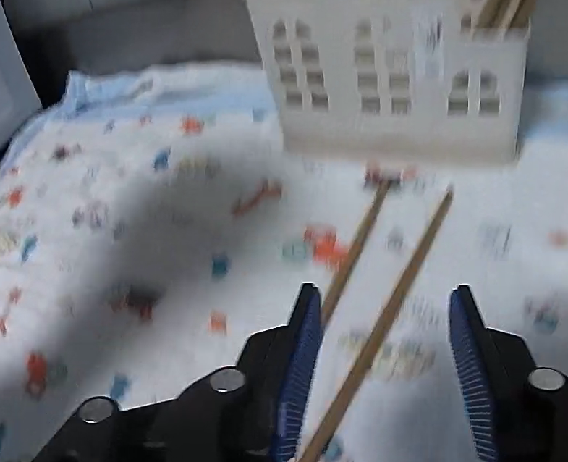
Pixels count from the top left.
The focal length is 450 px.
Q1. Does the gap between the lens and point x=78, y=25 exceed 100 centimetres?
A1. No.

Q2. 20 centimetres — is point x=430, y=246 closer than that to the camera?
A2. No.

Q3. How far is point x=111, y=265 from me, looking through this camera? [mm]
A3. Depth: 326 millimetres.

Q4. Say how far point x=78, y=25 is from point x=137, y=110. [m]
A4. Best guess: 0.167 metres.

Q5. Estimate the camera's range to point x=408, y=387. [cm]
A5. 20.9 centimetres or so.

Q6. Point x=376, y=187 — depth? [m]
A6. Roughly 0.315 metres.

